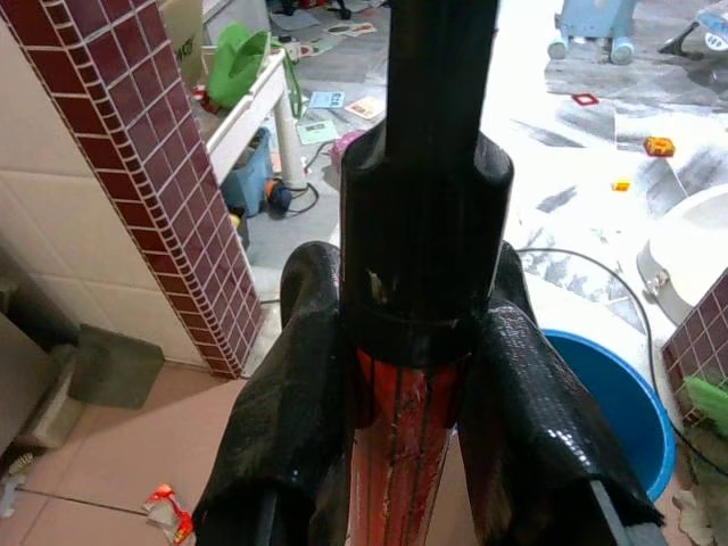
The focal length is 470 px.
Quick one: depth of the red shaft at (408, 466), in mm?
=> 90 mm
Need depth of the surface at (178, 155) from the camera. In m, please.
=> 0.653 m
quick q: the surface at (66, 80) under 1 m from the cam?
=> Yes
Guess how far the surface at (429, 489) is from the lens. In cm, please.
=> 10.0 cm
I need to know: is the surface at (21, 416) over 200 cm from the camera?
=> No
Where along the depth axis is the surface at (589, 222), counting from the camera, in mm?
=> 1138 mm
